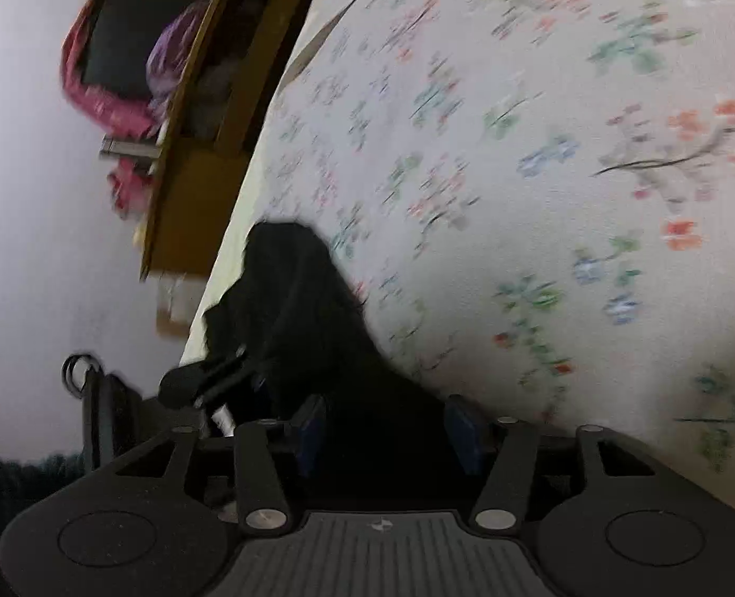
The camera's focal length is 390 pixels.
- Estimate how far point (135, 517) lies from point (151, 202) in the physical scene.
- 102.6 cm.
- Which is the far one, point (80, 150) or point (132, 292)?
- Point (132, 292).
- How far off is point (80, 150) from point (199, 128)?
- 83.7 cm.
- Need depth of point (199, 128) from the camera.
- 82.0 cm.
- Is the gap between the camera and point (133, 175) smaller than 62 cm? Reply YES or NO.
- NO.
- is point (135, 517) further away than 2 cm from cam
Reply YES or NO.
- YES.
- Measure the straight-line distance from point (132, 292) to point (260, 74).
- 120.0 cm.
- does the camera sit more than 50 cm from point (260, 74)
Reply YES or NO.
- YES.
